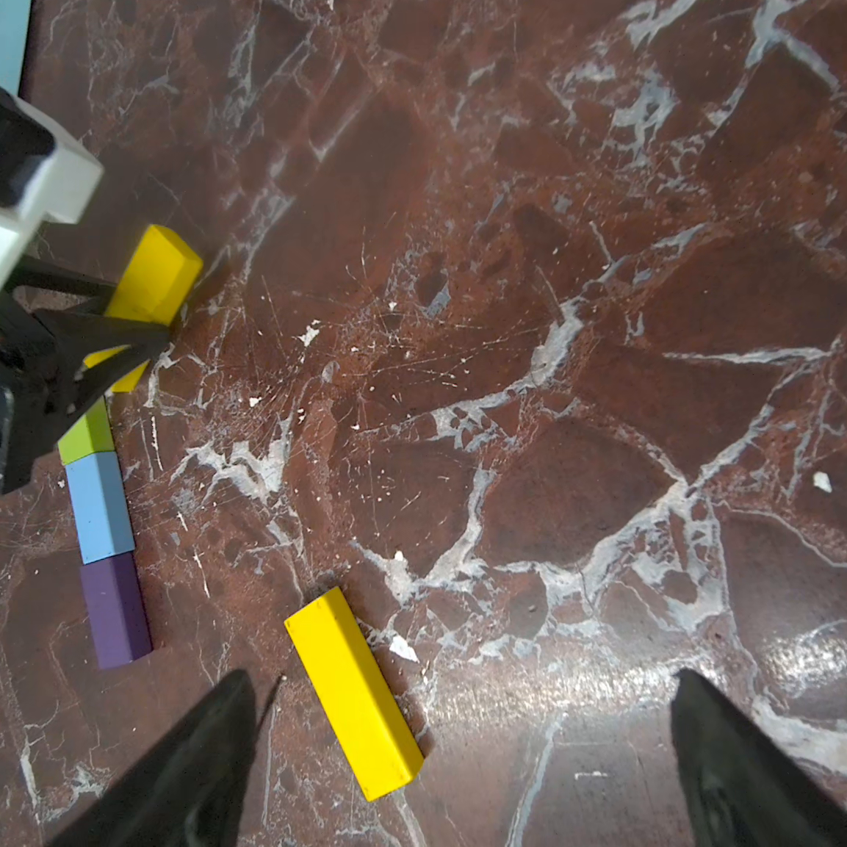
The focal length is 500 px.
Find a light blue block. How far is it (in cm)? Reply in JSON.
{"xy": [96, 481], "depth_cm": 30.6}
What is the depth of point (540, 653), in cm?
22.9
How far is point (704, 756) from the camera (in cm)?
8.2
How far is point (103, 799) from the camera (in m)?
0.07
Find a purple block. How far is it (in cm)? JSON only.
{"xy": [106, 576], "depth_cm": 30.3}
